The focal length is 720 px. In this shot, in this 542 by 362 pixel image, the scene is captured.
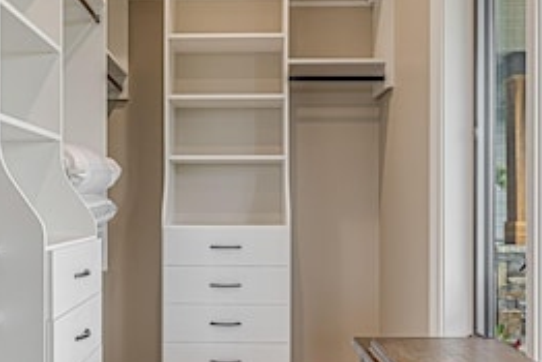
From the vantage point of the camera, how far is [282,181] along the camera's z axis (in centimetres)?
389

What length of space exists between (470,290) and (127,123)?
2.18 m

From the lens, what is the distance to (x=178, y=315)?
352 cm

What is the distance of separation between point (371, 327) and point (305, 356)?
16.1 inches

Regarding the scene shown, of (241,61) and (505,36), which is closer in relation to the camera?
(505,36)

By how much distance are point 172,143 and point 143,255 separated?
2.20 feet

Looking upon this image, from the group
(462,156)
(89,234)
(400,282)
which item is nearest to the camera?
(89,234)

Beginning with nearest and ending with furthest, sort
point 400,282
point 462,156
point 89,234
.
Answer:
point 89,234
point 462,156
point 400,282

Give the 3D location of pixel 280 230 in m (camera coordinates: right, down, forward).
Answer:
(0.04, 0.25, 3.53)

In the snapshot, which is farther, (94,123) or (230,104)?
(230,104)

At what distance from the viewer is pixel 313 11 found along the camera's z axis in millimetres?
4150

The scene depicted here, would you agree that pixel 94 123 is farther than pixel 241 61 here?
No

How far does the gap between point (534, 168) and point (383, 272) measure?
184 centimetres

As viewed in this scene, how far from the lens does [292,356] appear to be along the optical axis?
4090 millimetres

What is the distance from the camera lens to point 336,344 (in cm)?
410

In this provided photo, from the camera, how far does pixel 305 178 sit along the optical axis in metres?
4.14

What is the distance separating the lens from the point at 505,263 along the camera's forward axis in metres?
2.55

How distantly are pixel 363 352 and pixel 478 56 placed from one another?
1.35m

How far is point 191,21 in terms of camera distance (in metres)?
4.07

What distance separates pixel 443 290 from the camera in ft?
9.22

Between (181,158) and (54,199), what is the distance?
1.35m

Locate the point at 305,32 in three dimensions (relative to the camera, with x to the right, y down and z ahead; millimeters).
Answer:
(186, -845, 4151)

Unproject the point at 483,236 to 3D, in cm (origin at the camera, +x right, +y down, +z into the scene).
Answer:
(79, 21, 276)
